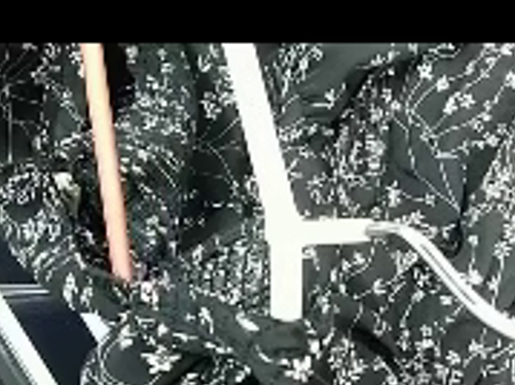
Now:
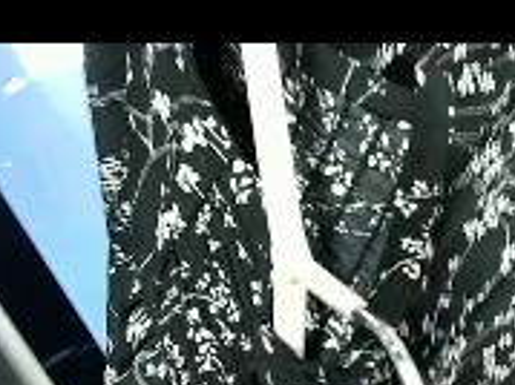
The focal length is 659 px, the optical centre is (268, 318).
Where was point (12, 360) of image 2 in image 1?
out of view
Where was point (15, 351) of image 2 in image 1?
out of view
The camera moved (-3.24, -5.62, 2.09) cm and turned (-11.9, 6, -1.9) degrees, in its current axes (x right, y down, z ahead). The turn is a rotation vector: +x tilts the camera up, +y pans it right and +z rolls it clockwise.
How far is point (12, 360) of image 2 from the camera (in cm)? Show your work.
In image 1: out of view, so can't triangulate
Estimated depth ≈ 37.2 cm
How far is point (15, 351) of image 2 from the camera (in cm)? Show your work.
In image 1: out of view, so can't triangulate
Estimated depth ≈ 37.1 cm
